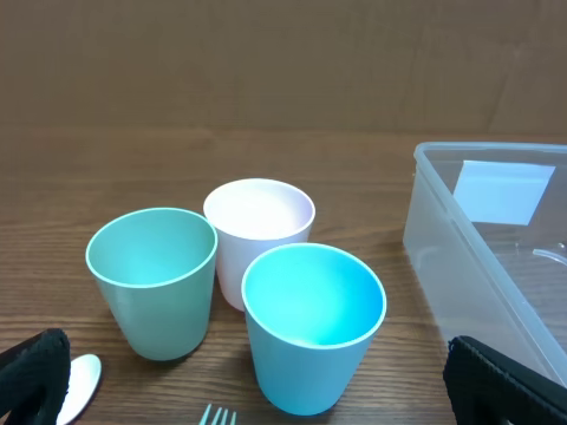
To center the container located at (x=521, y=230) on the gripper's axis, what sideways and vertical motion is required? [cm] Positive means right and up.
25.1, -10.3
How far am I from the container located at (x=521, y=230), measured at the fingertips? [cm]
37.0
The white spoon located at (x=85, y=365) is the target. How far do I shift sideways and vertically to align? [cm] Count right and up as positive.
-11.4, -12.7
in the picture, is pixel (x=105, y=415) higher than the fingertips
no
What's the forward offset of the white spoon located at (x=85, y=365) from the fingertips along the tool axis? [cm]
11.0
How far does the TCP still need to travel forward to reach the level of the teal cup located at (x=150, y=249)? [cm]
16.5
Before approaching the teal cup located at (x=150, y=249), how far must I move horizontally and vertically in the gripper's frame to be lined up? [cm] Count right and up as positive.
-7.9, -7.2
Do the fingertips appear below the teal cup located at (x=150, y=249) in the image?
yes
